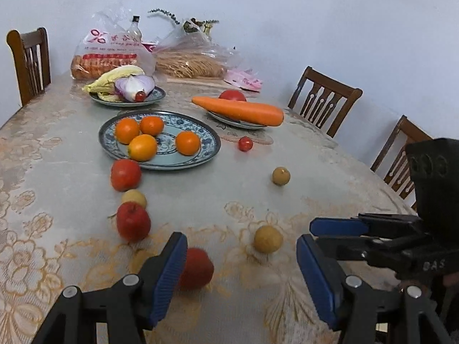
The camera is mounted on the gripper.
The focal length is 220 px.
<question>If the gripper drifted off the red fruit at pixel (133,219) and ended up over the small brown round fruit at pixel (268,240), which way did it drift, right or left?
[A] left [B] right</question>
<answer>B</answer>
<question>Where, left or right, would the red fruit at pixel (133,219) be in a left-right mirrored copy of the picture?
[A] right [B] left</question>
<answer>A</answer>
